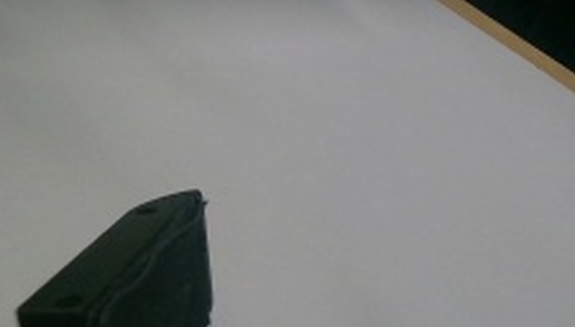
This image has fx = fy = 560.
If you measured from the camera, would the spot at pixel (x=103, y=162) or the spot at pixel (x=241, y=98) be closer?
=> spot at pixel (x=103, y=162)
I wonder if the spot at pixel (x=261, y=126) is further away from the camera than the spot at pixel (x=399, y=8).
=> no
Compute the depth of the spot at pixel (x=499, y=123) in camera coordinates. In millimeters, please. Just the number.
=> 348
